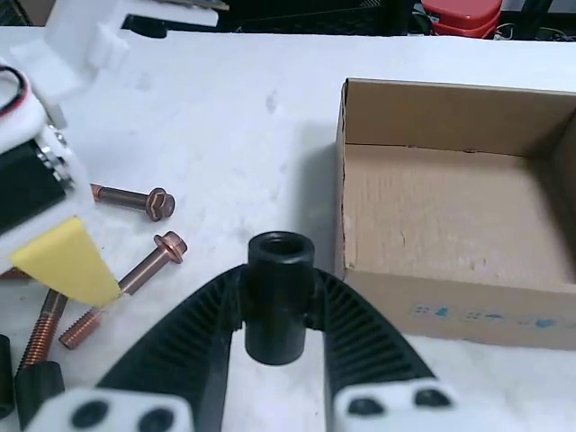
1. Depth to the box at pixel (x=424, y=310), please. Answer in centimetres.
Roughly 17.5 cm.
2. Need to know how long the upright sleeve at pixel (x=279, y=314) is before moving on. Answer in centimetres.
Looks like 4.2 cm.
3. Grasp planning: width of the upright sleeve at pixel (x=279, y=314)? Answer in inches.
Looks like 0.9 in.
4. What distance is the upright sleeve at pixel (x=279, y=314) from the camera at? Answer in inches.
It's about 4.7 in away.
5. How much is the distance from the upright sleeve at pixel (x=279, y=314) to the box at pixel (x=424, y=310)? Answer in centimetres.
approx 8.3 cm
